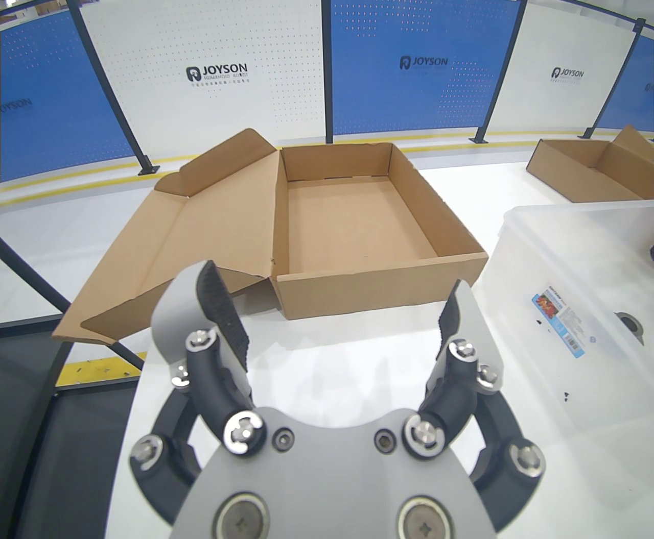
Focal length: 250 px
[request] How much further away from here is the spot at pixel column 552, row 44 than the spot at pixel column 167, row 16?
[reply] approximately 35.4 cm
[request] Measure how far the spot at pixel column 167, row 16 and the spot at pixel column 112, row 433 are from each other.
[reply] approximately 203.2 cm
[request] What's the 3D distance the spot at pixel column 552, row 44 to the spot at pixel column 68, row 288?
[reply] approximately 345.3 cm
[request] Checking: how far is the spot at pixel column 68, row 288 from my camera right now?
[reply] approximately 100.5 cm
